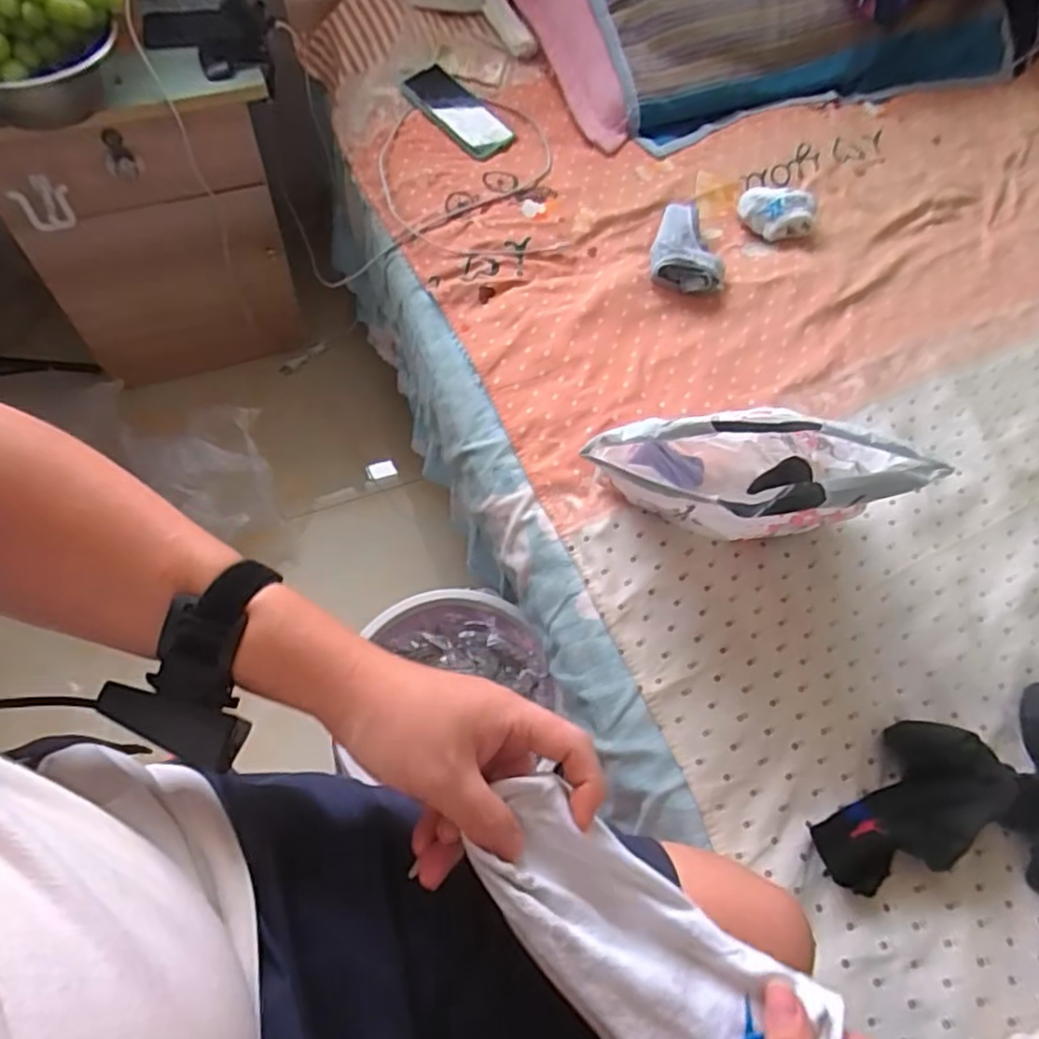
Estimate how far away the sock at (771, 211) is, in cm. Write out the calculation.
Edges: (736, 213), (816, 213)
Actual size ≈ 10.1 cm
Size in pixels = 816 - 736 = 80 px
Focal length ≈ 690 px
Distance = focal length · actual size / size in pixels = 690 · 10.1 / 80 = 87.1 cm
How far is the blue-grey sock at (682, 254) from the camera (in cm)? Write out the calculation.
Edges: (687, 203), (687, 295)
Actual size ≈ 11.2 cm
Size in pixels = 295 - 203 = 92 px
Distance = focal length · actual size / size in pixels = 690 · 11.2 / 92 = 84.0 cm
